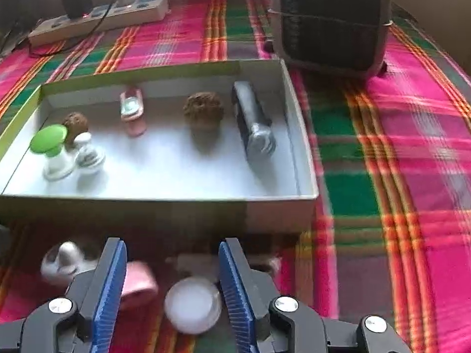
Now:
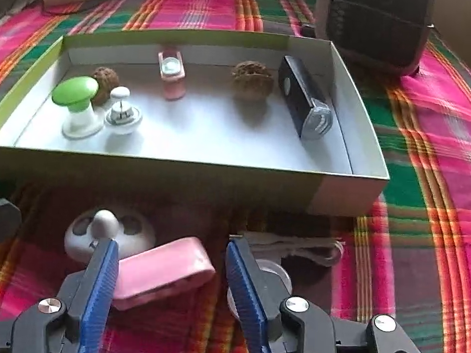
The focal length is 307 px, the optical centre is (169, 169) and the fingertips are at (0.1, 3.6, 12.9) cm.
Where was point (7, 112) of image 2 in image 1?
out of view
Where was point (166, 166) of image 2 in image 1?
[122, 203]
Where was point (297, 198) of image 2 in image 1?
[232, 223]
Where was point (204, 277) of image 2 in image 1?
[150, 293]
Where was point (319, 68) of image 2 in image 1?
[274, 86]
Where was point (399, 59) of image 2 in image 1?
[359, 63]
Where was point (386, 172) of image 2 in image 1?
[318, 190]
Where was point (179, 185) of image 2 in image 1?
[134, 217]
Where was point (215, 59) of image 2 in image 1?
[174, 91]
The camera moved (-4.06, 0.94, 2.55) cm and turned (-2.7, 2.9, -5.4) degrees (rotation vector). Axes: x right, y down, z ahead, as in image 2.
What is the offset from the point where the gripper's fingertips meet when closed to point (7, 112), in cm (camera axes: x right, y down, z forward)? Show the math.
Match in image 1: out of view, so can't triangulate
Estimated depth ≈ 19.6 cm
Right of the camera ≈ -11.7 cm
Down from the camera ≈ -4.1 cm
From the fingertips = (right, down, depth) - fingertips = (-11.7, -4.1, 19.6) - (0.1, 3.6, 12.9) = (-11.8, -7.7, 6.7) cm
Between the fingers? no
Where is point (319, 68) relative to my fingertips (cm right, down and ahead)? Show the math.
Match in image 1: (274, 86)
Lens distortion: too large to triangulate
Estimated depth ≈ 22.9 cm
Right of the camera ≈ 12.8 cm
Down from the camera ≈ -8.7 cm
From the fingertips = (right, down, depth) - fingertips = (12.8, -8.7, 22.9) - (0.1, 3.6, 12.9) = (12.7, -12.3, 10.0) cm
Between the fingers? no
